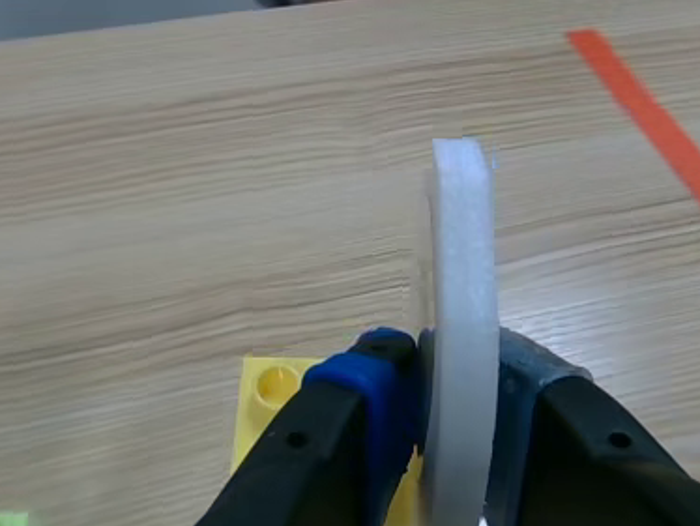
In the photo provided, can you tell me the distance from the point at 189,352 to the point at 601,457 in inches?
7.30

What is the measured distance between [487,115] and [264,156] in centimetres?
10.9

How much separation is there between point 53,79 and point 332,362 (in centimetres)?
30.8

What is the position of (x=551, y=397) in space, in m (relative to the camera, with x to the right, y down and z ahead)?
(0.034, 0.023, 0.121)

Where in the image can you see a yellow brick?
[264, 403]

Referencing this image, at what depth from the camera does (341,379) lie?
0.13 metres

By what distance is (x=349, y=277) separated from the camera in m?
0.29

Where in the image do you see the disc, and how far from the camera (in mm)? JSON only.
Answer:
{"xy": [452, 339], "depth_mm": 114}

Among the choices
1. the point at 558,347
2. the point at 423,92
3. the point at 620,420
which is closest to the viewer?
the point at 620,420

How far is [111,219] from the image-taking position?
1.027 feet

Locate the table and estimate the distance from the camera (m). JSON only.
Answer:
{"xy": [57, 171], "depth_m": 0.336}

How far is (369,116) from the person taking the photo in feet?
1.18

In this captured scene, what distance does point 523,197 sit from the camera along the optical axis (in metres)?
0.32

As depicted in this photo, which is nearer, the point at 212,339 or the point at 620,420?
the point at 620,420

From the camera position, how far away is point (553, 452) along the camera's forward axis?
0.389 feet

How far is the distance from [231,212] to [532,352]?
20.1cm

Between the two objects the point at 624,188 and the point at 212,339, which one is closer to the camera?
the point at 212,339

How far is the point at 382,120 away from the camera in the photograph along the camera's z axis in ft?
1.18

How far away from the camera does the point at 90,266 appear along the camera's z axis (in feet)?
0.97

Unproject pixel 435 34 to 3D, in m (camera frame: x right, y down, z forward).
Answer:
(0.047, -0.124, 0.413)
